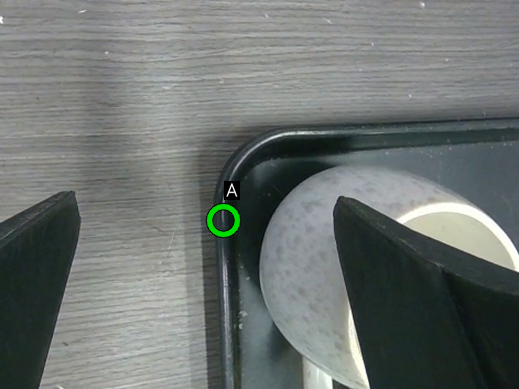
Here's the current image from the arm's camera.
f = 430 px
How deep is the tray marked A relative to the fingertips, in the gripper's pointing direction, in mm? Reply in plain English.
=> Looks like 21 millimeters.
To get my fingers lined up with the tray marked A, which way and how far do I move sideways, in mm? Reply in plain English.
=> Looks like 7 millimeters right.
